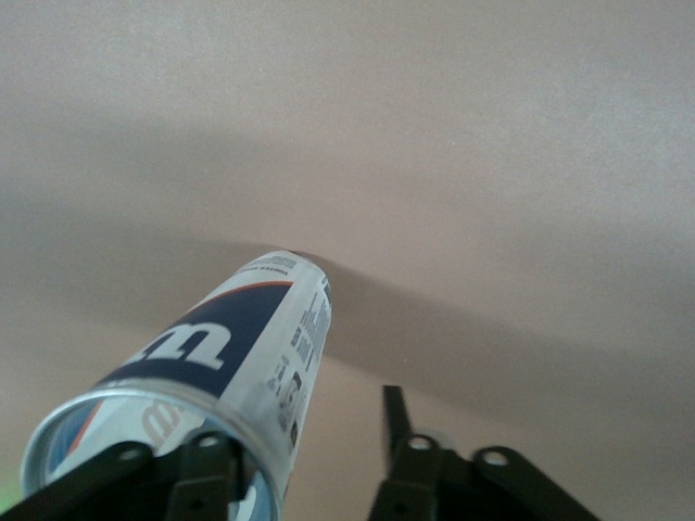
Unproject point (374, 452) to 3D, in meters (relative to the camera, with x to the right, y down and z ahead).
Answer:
(0.019, 0.156, 0.349)

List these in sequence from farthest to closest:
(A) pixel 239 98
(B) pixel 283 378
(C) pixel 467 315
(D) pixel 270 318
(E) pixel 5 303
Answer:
(E) pixel 5 303
(C) pixel 467 315
(A) pixel 239 98
(D) pixel 270 318
(B) pixel 283 378

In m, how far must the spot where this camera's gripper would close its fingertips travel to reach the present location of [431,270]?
0.163

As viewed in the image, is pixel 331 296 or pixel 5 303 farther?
pixel 5 303

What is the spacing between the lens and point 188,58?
11.06 inches

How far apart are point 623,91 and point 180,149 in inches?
11.50

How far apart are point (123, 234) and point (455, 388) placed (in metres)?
0.282

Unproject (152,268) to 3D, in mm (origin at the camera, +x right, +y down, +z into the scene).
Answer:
(-155, 3, 328)

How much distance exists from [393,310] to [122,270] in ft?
0.710

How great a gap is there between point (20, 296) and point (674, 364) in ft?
1.688

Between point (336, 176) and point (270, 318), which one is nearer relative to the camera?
point (270, 318)

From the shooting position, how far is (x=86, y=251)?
33.2 centimetres

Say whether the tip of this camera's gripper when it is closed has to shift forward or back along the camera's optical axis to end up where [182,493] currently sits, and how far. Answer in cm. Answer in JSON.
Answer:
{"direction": "back", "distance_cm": 7.5}

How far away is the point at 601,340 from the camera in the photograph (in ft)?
0.979

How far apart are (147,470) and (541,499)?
9.7 cm

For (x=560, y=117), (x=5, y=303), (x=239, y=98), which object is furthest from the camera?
(x=5, y=303)

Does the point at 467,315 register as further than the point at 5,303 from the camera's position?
No

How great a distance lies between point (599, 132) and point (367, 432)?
27.5 centimetres

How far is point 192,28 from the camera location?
27.5cm

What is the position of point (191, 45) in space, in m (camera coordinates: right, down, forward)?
(-0.106, -0.147, 0.278)

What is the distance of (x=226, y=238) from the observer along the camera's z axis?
1.028 feet

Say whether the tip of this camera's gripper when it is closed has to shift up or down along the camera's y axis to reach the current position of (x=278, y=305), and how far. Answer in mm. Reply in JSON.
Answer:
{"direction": "up", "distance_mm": 44}

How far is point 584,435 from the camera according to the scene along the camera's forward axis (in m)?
0.321

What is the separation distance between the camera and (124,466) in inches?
4.11

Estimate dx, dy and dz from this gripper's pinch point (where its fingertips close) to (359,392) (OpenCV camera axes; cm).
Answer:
(1.8, 3.9, 17.1)

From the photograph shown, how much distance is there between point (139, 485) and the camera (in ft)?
0.344

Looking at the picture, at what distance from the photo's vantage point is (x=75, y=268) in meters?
0.337
